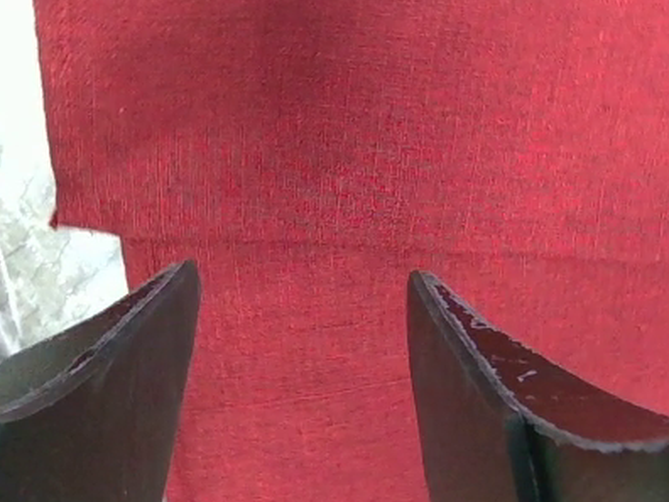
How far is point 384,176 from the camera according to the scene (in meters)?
0.219

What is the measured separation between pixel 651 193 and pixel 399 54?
0.109m

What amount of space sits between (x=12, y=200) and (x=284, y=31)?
9.8 cm

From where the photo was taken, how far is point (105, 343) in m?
0.097

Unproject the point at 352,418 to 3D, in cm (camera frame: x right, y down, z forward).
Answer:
(0.7, 6.2, 25.3)

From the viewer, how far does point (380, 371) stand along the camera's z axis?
9.74 inches

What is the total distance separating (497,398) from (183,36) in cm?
15.2

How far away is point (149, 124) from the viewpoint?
199mm

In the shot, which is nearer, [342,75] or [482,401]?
[482,401]

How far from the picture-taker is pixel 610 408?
0.077m

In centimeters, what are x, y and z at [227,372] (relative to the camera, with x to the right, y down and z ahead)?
(-3.8, 4.2, 23.6)

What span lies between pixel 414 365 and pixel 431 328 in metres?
0.026

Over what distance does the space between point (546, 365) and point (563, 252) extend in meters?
0.161

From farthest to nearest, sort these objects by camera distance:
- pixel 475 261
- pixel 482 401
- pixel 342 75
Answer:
pixel 475 261 → pixel 342 75 → pixel 482 401

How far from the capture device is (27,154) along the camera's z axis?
0.641ft

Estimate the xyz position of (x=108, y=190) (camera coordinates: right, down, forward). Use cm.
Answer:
(-7.0, -1.9, 20.4)

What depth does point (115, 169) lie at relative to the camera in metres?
0.202

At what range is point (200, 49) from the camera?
19.3cm

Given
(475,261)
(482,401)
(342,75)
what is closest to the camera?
(482,401)

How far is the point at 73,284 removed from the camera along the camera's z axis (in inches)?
8.40

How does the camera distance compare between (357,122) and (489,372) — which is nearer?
(489,372)

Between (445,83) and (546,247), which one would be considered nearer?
(445,83)

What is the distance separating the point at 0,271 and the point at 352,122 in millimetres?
121
